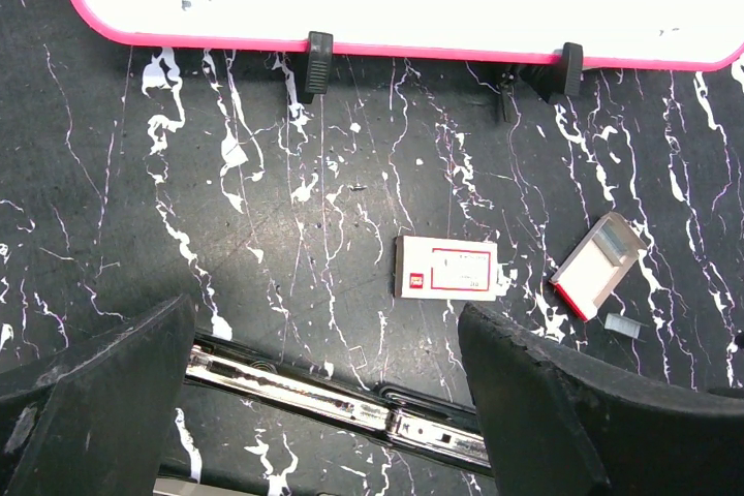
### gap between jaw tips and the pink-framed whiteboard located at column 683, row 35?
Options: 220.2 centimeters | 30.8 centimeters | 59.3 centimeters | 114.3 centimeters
30.8 centimeters

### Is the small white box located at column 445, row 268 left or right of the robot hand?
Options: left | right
right

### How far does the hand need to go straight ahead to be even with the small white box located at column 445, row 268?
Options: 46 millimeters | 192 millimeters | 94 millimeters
94 millimeters

